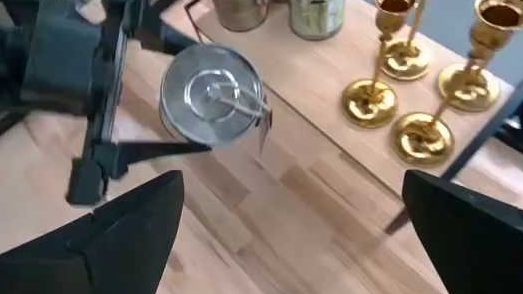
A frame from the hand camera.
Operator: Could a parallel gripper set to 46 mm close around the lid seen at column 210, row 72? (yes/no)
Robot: No
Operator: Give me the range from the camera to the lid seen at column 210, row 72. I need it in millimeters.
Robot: 245 mm
